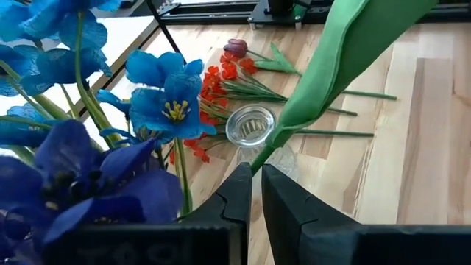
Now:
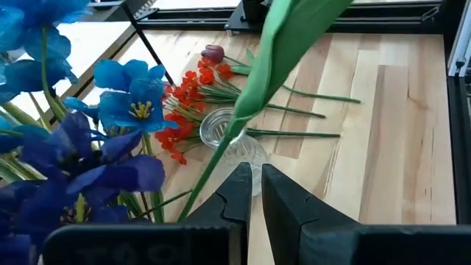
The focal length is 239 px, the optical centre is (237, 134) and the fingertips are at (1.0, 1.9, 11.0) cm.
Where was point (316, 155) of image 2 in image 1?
[347, 155]
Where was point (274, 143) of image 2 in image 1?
[301, 142]
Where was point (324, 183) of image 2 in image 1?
[356, 185]
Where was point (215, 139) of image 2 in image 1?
[242, 137]
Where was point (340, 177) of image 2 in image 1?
[374, 179]
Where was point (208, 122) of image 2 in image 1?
[235, 119]
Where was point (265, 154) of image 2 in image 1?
[293, 154]
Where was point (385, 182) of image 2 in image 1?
[427, 185]
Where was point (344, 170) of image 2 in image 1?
[378, 171]
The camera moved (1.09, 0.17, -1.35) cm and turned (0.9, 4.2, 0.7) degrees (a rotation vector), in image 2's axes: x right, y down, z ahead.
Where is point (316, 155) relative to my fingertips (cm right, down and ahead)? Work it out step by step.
Match in image 1: (347, 155)
Lens distortion: small
Corrected for the turn = (347, 155) rotated by (-0.9, -4.2, -0.7) degrees = (327, 157)
Shift in x = 327 − 316 = 11 px
Pixels from centre = 327 − 237 = 90 px
Depth = (focal length × move right − pixels from centre × move ahead) / shift = (239 × 1.09 − 90 × (-1.35)) / 11 = (260.51 − (-121.5)) / 11 = 382.01 / 11 = 34.7 cm
Right of the camera ≈ 11.7 cm
Down from the camera ≈ 3.1 cm
From the fingertips = (right, down, depth) − fingertips = (11.7, 3.1, 34.7) − (1.0, 1.9, 11.0) = (10.7, 1.2, 23.7) cm
Between the fingers? no
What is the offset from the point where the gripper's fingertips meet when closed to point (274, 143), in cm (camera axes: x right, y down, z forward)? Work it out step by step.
Match in image 1: (301, 142)
Lens distortion: small
Corrected for the turn = (301, 142) rotated by (-0.9, -4.2, -0.7) degrees = (283, 145)
Shift in x = 283 − 274 = 9 px, too small to triangulate
Estimated depth ≈ 37.0 cm
Right of the camera ≈ 5.9 cm
Down from the camera ≈ 1.5 cm
From the fingertips = (right, down, depth) − fingertips = (5.9, 1.5, 37.0) − (1.0, 1.9, 11.0) = (4.9, -0.4, 26.0) cm
Between the fingers? no
